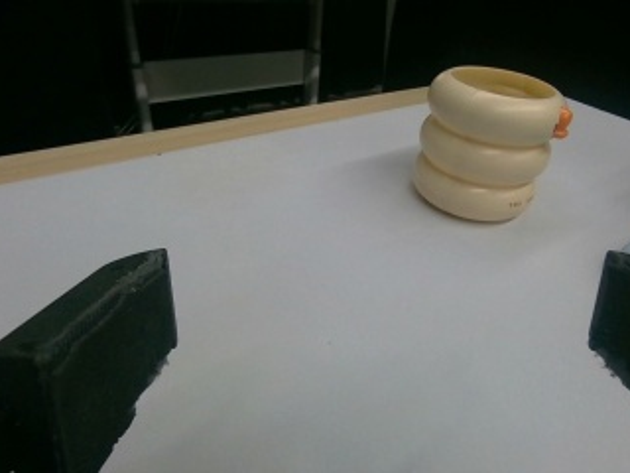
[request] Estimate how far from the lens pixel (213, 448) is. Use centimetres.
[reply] 18.1 cm
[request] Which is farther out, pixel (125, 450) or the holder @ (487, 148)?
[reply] the holder @ (487, 148)
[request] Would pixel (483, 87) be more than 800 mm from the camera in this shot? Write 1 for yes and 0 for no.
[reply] 0
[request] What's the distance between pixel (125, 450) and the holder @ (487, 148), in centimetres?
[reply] 27.6 cm
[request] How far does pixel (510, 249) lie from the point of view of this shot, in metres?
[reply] 0.311 m
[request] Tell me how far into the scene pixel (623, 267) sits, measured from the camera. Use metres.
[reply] 0.074 m
